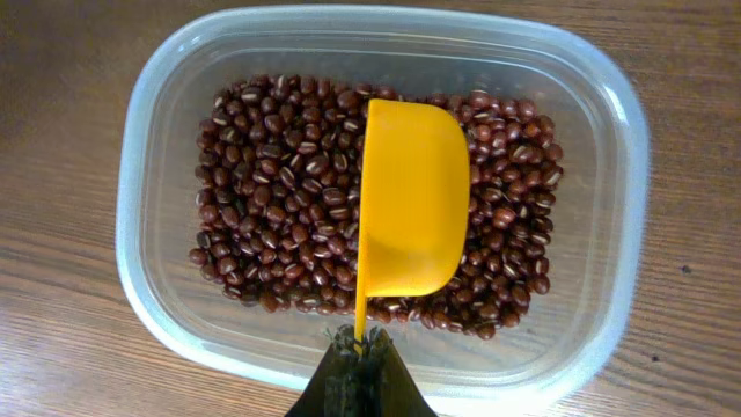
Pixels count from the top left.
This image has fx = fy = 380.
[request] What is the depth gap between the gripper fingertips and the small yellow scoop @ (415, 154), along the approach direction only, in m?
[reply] The forward distance from the fingertips along the gripper's axis to the small yellow scoop @ (415, 154) is 0.028 m.
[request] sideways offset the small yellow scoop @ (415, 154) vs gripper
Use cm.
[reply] Laterally, the small yellow scoop @ (415, 154) lies away from the gripper tips by 1.3 cm right.
